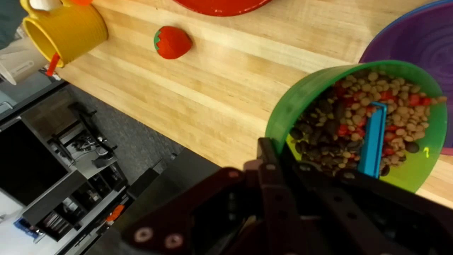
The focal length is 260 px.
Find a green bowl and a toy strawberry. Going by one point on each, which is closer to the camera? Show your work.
Green bowl: at (300, 97), depth: about 15.2 cm
Toy strawberry: at (173, 42), depth: about 35.0 cm
Comparison: 15.2 < 35.0
Closer: green bowl
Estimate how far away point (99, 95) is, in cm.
71.9
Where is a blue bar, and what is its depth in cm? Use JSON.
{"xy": [373, 141], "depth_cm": 17.0}
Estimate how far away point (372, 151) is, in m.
0.17
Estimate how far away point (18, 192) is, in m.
3.50
